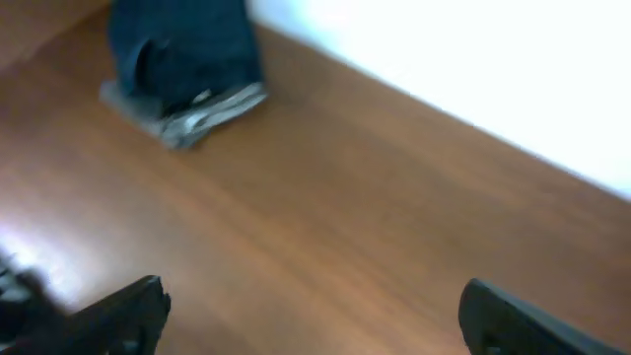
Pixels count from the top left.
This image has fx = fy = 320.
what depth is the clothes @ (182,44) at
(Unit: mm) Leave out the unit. 556
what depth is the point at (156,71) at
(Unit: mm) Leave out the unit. 551
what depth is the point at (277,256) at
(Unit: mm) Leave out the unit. 541
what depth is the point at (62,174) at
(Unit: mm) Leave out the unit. 619
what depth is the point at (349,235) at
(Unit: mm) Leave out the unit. 559
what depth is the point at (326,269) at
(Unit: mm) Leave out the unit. 530
